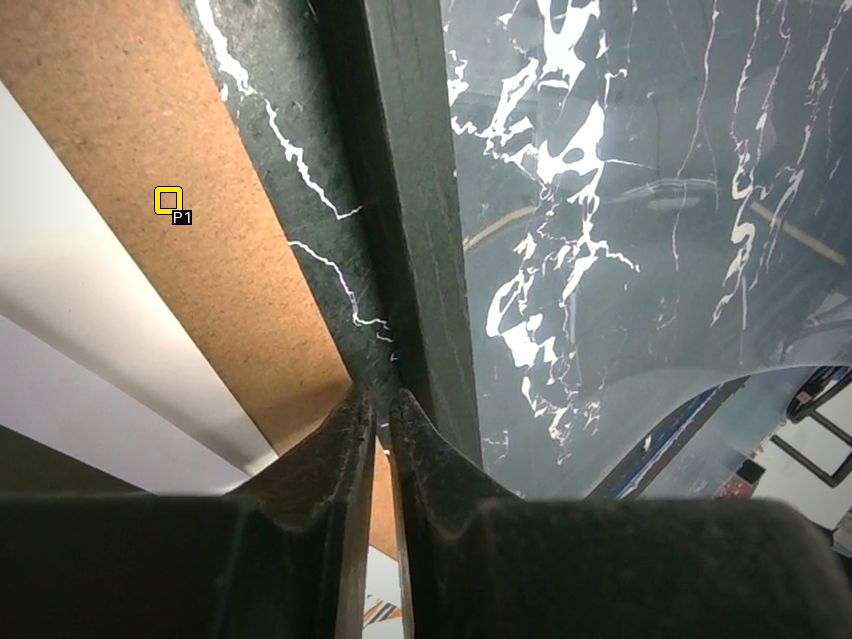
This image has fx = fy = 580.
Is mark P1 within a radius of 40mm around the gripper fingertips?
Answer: No
